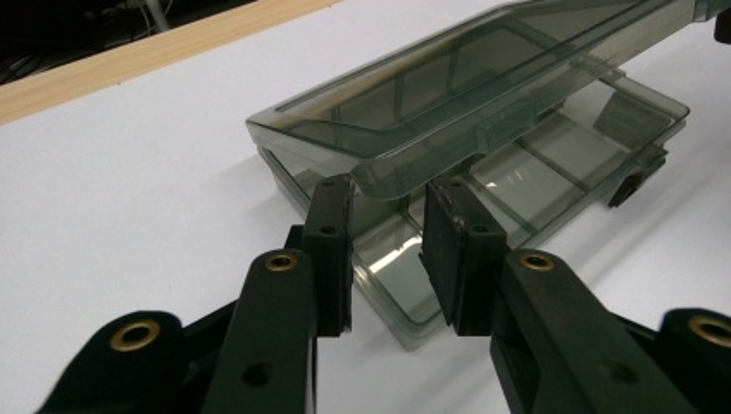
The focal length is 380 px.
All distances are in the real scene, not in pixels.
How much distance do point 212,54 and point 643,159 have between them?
1.044 feet

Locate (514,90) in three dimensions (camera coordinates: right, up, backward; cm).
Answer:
(5.2, 4.1, -13.0)

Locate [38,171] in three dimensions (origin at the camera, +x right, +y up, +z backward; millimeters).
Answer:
(-212, 23, -240)

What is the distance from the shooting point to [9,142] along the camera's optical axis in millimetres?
257

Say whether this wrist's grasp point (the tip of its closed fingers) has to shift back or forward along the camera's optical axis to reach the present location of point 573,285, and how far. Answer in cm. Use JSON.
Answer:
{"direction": "back", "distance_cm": 4.4}

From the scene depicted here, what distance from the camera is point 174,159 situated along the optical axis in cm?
24.5

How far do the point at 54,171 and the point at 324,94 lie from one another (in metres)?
0.18

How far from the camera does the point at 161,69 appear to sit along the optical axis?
1.002 feet

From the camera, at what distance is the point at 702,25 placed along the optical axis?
12.77 inches

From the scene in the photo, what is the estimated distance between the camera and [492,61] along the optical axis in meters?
0.25

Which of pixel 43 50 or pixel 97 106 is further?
pixel 43 50

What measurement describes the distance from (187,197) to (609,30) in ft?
0.77

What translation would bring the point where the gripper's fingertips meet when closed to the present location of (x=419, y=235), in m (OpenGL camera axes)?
(0.020, -0.013, -0.093)

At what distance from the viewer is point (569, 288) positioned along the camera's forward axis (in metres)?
0.07

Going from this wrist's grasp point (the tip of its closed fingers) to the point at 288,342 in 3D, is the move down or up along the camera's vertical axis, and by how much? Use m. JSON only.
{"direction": "down", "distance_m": 0.018}

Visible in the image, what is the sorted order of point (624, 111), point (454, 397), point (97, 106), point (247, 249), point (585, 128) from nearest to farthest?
point (454, 397) → point (247, 249) → point (624, 111) → point (585, 128) → point (97, 106)

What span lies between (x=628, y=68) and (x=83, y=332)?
0.40 metres

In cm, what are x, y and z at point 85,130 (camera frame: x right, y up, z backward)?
(-19.9, 5.5, -26.4)

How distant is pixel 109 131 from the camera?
26.2 centimetres

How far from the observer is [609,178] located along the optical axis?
182 mm

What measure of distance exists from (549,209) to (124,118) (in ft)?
0.96

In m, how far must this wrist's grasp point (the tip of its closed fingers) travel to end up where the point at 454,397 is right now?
0.10

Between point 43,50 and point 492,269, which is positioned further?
point 43,50

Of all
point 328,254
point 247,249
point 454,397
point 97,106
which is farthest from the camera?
point 97,106

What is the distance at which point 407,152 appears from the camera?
11.7cm

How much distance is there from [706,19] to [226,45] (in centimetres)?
32.2

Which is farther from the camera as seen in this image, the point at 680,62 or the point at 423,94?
the point at 680,62
